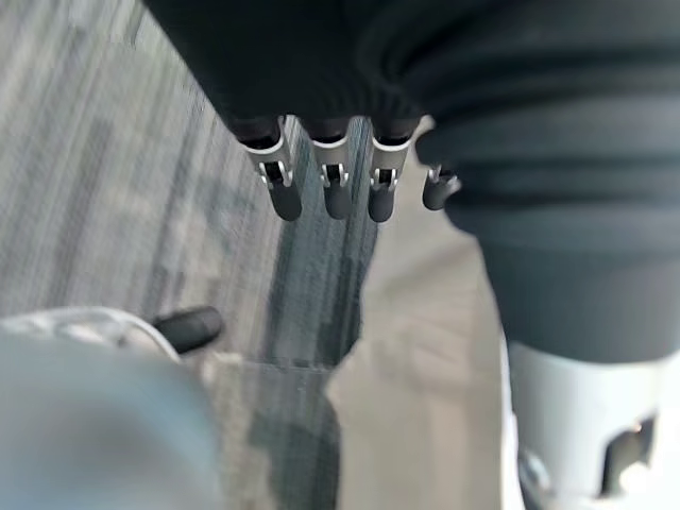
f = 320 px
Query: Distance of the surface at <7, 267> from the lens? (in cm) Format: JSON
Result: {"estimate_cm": 45.5}
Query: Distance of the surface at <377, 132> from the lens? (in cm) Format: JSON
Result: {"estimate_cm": 12.4}
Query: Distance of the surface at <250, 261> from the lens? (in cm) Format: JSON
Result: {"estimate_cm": 59.1}
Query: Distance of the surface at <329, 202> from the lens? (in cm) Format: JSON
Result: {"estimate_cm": 17.9}
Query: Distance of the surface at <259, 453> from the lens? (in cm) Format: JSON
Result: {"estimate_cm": 57.3}
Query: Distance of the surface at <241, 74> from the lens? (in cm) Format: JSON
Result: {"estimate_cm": 7.1}
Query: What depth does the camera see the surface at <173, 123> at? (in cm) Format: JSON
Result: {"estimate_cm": 55.7}
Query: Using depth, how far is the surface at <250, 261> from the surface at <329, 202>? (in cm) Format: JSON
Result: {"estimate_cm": 44.8}
